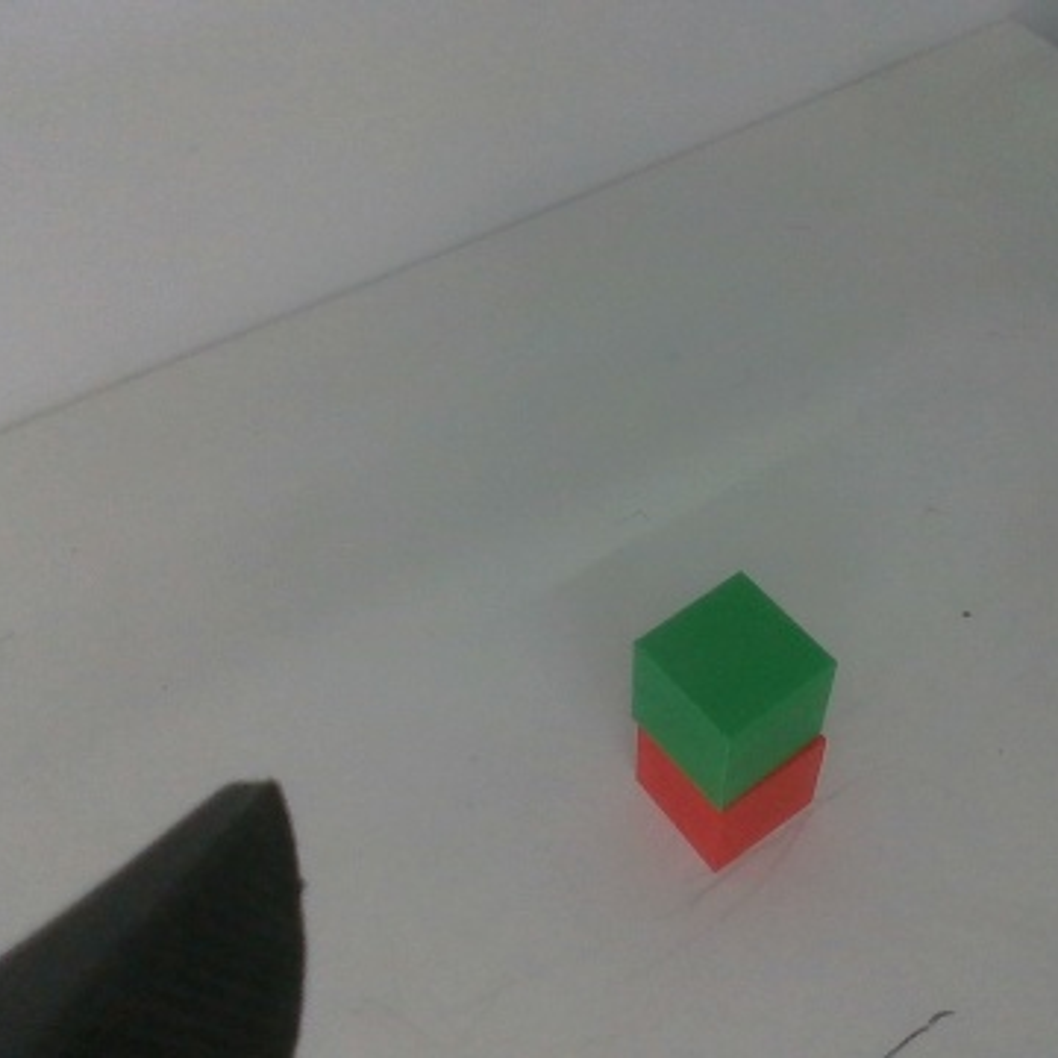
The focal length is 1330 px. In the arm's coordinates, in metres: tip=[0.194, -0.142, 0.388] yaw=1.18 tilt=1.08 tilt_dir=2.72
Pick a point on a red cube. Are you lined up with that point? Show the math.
Red cube: at (739, 815)
Going straight down, the gripper lands: below the image
Error right in the image ≈ 0.037 m
Error up in the image ≈ 0.186 m
Image right, in the arm's axes = (cos(yaw), sin(yaw)) = (cos(1.18), sin(1.18)) = (0.381, 0.925)
Image up, in the arm's axes = (-sin(yaw), cos(yaw)) = (-0.925, 0.381)
Move = error right · image right + error up · image up = 0.037 · (0.381, 0.925) + 0.186 · (-0.925, 0.381) = (-0.158, 0.105) m
New position = tip + move = (0.194, -0.142) + (-0.158, 0.105) = (0.036, -0.037) m
Length of the move = √((-0.158)² + 0.105²) = 0.190 m
Lined up (within 0.02 m)? 0.190 ≥ 0.02, so no
